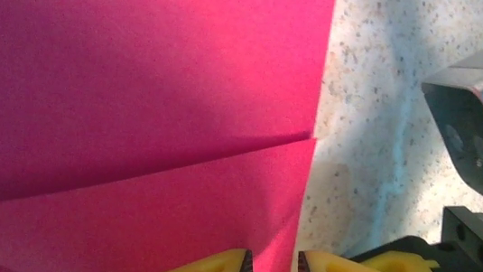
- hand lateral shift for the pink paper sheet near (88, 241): 4 cm left
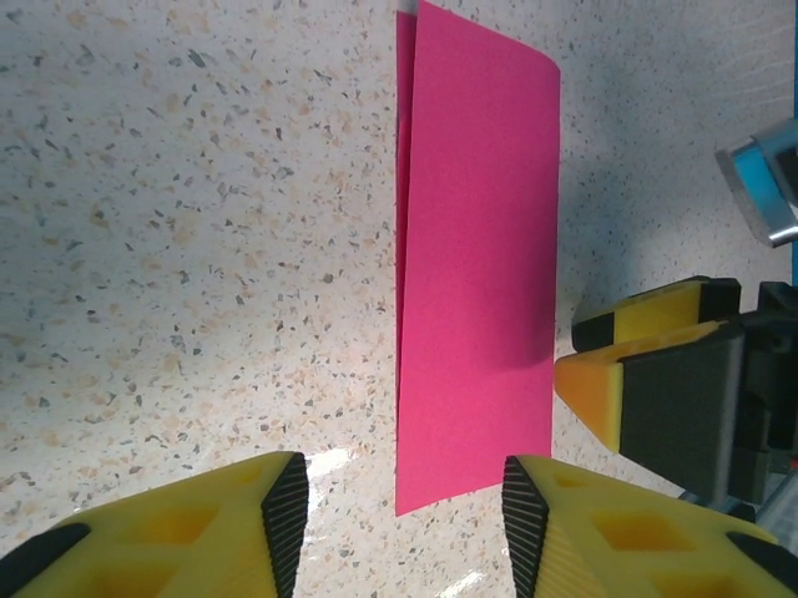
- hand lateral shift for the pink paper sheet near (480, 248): 3 cm right
